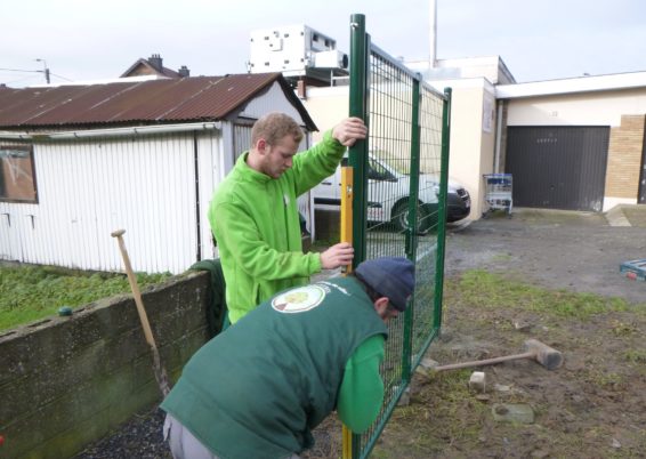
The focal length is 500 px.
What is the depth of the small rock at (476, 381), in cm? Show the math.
Edges: (480, 371), (480, 392)
Physical size ≈ 15.8 cm
Size in the image = 392 − 371 = 21 px
Distance = focal length × physical size ÷ size in the image = 500 × 15.8 ÷ 21 = 376.2 cm
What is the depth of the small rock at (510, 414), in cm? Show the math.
Edges: (491, 412), (534, 415)
Physical size ≈ 30.2 cm
Size in the image = √((534 − 491)² + (415 − 412)²) = 43 px
Distance = focal length × physical size ÷ size in the image = 500 × 30.2 ÷ 43 = 351.2 cm
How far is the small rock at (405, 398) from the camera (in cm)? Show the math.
Edges: (410, 387), (402, 406)
Physical size ≈ 15.0 cm
Size in the image = √((410 − 402)² + (406 − 387)²) = 21 px
Distance = focal length × physical size ÷ size in the image = 500 × 15.0 ÷ 21 = 357.1 cm
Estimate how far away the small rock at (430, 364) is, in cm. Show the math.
Edges: (420, 363), (438, 364)
Physical size ≈ 15.9 cm
Size in the image = √((438 − 420)² + (364 − 363)²) = 18 px
Distance = focal length × physical size ÷ size in the image = 500 × 15.9 ÷ 18 = 441.7 cm
